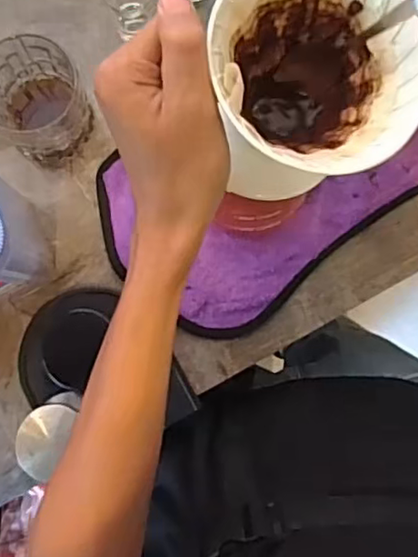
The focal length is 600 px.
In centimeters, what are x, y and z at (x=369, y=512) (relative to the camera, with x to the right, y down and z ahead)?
(10.0, 14.6, 39.7)

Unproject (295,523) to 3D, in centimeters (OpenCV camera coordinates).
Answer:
(5.5, 15.5, 40.2)

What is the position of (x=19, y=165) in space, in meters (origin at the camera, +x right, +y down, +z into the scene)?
(-0.172, -0.103, 0.532)

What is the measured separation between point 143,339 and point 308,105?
164mm

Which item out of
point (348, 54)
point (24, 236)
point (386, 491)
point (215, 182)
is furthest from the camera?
point (24, 236)

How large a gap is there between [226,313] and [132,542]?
21.2cm

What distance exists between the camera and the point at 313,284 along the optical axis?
531mm

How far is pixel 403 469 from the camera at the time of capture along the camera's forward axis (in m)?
0.430

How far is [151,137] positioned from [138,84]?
0.084 ft

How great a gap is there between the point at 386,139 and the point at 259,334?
26.2 centimetres

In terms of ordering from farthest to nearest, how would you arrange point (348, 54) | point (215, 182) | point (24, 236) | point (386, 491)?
point (24, 236)
point (386, 491)
point (348, 54)
point (215, 182)

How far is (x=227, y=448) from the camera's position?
490mm

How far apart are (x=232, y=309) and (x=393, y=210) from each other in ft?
0.549

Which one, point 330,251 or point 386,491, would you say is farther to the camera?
point 330,251

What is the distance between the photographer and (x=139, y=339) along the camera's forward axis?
316 mm

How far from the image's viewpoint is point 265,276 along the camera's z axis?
1.721 ft

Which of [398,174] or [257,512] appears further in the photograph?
[398,174]

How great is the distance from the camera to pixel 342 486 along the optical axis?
42.7 cm

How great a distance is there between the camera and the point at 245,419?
524mm

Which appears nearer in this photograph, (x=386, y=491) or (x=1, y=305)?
(x=386, y=491)

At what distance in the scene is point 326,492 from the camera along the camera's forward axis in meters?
0.426

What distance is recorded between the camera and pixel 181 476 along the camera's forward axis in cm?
48.1

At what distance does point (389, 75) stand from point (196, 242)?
0.442 feet
